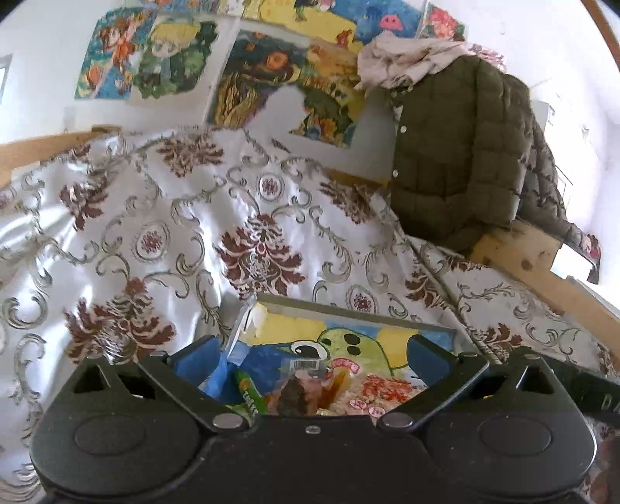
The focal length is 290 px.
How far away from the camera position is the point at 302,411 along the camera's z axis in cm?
24.8

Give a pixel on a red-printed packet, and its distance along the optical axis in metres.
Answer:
(384, 392), 0.258 metres

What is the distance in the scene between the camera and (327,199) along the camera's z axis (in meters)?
0.650

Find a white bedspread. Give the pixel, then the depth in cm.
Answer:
[174, 233], 43.0 cm

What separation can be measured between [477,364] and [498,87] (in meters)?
0.867

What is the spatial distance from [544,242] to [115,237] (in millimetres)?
877

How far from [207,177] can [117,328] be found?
0.355 m

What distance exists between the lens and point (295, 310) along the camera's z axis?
0.446 meters

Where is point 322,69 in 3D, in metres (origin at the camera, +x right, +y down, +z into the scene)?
(0.030, -0.714, 0.872)

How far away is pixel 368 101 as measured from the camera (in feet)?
3.168

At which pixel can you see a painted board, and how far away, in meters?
[349,330], 0.446 meters

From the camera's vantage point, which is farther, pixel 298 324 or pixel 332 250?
pixel 332 250

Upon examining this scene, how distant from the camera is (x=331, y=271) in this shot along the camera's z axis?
554mm

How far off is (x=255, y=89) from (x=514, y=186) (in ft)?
2.805

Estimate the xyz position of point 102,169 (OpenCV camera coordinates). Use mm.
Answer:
(-464, -215, 487)

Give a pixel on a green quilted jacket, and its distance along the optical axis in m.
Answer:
(457, 147), 0.675 m

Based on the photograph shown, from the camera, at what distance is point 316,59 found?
0.850m

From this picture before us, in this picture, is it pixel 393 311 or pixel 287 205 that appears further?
pixel 287 205

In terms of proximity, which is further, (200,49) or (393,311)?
(200,49)

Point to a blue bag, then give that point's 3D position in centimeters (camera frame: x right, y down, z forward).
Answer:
(264,361), at (-6.4, 11.9, 35.4)

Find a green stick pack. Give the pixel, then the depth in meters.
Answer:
[248,396], 0.272 meters

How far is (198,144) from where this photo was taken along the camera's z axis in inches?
23.47

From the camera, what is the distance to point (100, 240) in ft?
1.247
